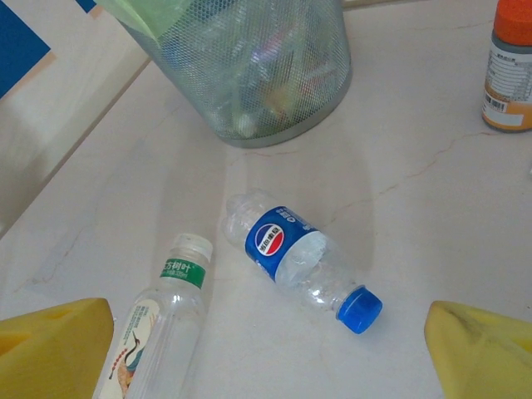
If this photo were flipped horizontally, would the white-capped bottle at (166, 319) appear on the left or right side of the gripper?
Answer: Right.
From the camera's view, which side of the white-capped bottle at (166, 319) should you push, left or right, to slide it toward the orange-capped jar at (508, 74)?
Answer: Left.
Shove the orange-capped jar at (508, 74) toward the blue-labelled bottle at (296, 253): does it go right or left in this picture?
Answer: Left.
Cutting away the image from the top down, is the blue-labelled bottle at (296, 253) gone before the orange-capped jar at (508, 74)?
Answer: No.
